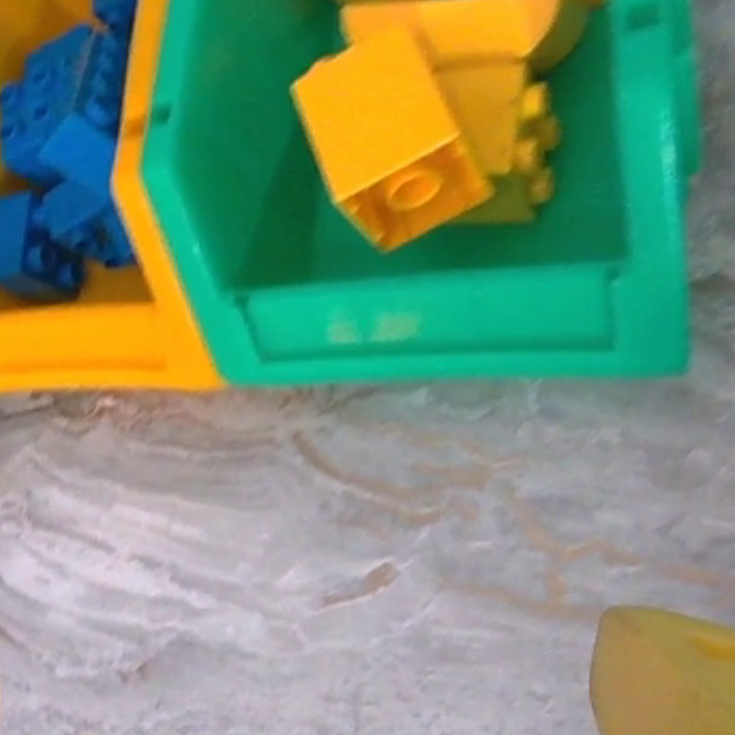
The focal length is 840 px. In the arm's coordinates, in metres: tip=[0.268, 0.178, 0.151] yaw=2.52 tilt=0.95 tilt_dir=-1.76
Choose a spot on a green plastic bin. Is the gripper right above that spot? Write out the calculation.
Green plastic bin: pixel (453, 326)
Going straight down, the gripper lands at: (571, 663)
Gap right in the picture ≈ -0.008 m
Gap up in the picture ≈ 0.075 m
Picture right, in the arm's axes = (cos(yaw), sin(yaw)) = (cos(2.52), sin(2.52)) = (-0.813, 0.582)
Picture up, in the arm's axes = (-sin(yaw), cos(yaw)) = (-0.582, -0.813)
Move = gap right · picture right + gap up · picture up = -0.008 · (-0.813, 0.582) + 0.075 · (-0.582, -0.813) = (-0.037, -0.066) m
Target = tip + move = (0.268, 0.178) + (-0.037, -0.066) = (0.231, 0.112) m
Distance to move = √((-0.037)² + (-0.066)²) = 0.076 m
Lined up (within 0.02 m)? 0.076 ≥ 0.02, so no
